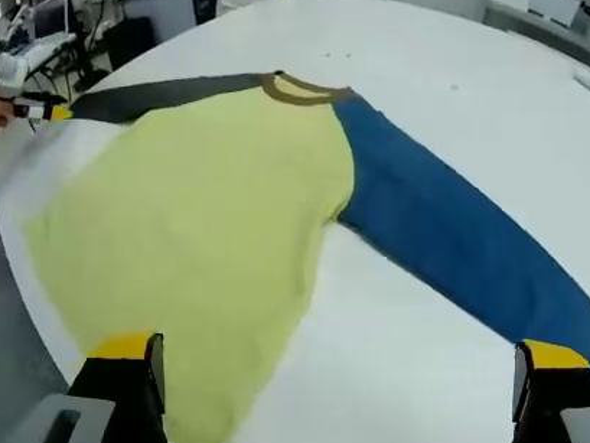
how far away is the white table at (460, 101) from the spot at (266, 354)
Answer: ~0.424 meters
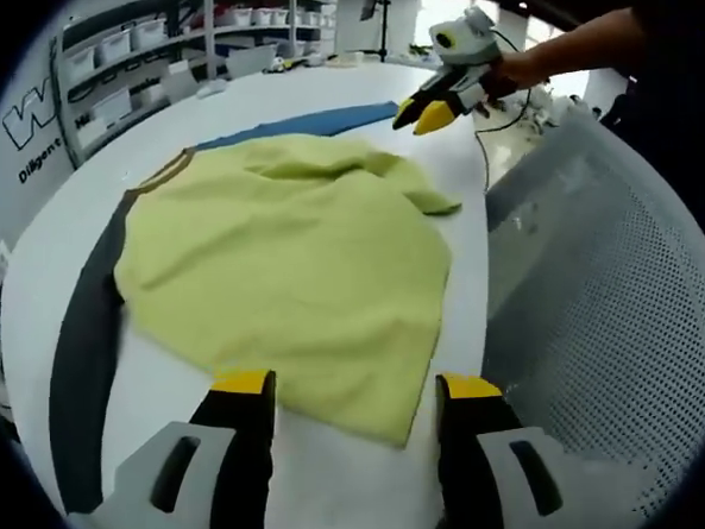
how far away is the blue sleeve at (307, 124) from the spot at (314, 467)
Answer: ~0.462 meters
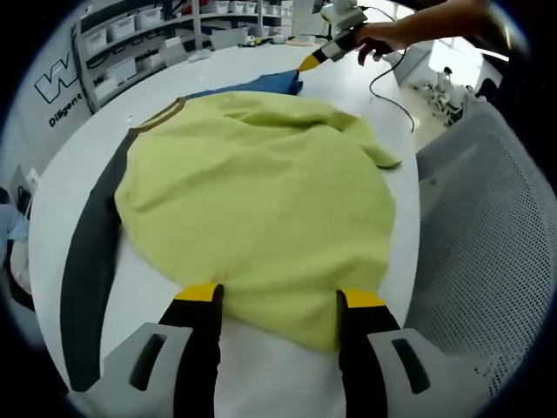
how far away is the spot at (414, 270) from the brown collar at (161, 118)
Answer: ~0.431 meters
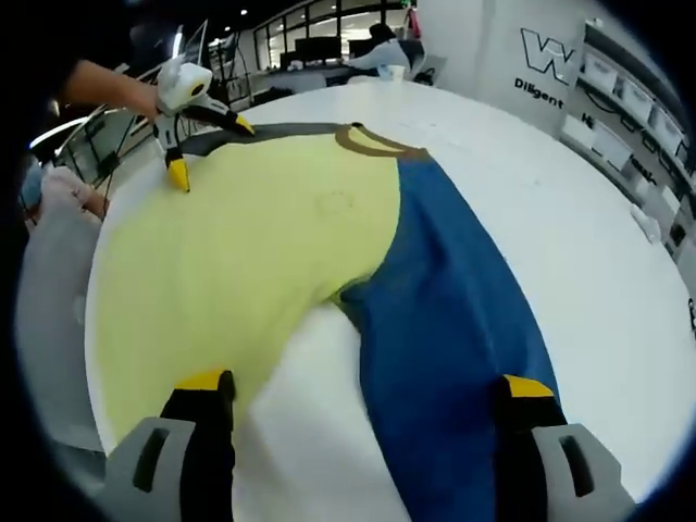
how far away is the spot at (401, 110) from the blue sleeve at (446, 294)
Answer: ~0.438 meters
